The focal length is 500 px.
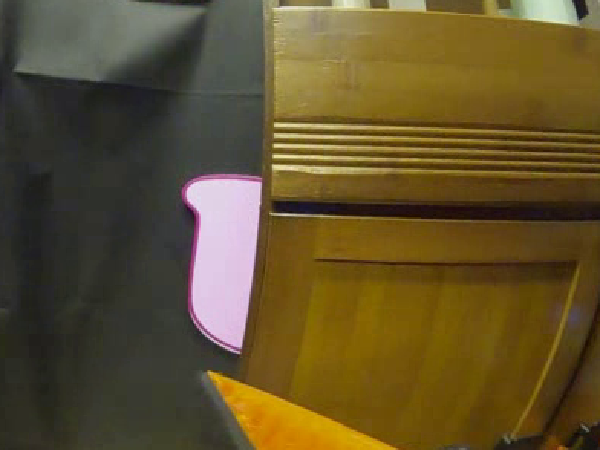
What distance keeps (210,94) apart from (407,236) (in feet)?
1.493

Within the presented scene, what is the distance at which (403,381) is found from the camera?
1.193 feet

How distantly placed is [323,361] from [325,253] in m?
0.093

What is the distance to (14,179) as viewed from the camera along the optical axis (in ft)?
1.895

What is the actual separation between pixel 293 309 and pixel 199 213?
37.6cm

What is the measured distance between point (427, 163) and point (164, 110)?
0.467m

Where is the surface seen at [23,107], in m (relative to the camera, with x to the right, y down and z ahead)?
(-0.374, -0.183, 0.574)

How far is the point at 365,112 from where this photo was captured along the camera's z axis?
0.322 m

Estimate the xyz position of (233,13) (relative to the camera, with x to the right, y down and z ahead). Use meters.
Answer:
(-0.078, -0.352, 0.665)

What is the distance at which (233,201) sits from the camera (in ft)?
2.226

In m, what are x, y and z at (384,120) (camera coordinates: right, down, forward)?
(0.061, -0.075, 0.324)

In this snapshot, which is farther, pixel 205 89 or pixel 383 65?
pixel 205 89

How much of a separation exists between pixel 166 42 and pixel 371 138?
46.9 centimetres

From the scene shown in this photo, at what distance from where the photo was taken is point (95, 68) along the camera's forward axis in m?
0.621

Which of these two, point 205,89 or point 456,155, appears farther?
point 205,89

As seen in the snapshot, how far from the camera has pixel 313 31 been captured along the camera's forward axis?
0.315 metres

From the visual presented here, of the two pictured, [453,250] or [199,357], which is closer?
[453,250]

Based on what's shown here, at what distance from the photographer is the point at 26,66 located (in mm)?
572

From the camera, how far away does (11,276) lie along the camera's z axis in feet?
1.936

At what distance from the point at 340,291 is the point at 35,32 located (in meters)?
0.593

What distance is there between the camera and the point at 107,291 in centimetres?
70.4

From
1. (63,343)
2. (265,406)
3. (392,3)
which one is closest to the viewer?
(265,406)

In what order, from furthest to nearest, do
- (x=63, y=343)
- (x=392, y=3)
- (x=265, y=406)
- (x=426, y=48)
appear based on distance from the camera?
1. (x=63, y=343)
2. (x=392, y=3)
3. (x=426, y=48)
4. (x=265, y=406)
